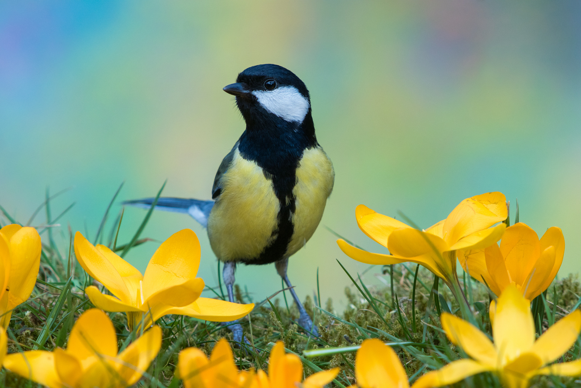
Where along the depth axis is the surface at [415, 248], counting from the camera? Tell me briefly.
Somewhere near 10 inches.
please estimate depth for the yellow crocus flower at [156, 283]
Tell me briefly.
11 inches, roughly.
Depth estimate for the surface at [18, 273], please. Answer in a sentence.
I'd estimate 10 inches.
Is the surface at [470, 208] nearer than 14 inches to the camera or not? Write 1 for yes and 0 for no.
1
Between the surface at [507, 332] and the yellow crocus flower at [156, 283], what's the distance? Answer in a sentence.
The distance is about 5 inches.
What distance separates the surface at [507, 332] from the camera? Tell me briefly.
10 inches or so.
